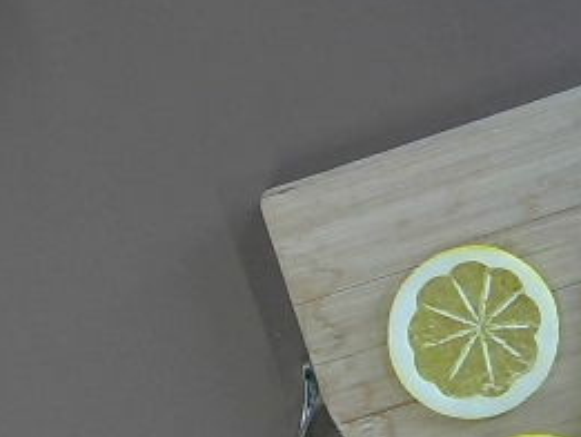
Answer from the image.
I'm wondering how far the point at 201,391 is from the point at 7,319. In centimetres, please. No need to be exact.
8 centimetres
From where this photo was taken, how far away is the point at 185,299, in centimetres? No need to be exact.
37 centimetres
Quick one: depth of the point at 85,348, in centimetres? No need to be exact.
37 centimetres
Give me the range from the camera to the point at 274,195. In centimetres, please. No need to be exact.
36 centimetres
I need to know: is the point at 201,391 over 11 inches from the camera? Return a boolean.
true
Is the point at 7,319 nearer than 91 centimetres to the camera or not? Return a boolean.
true
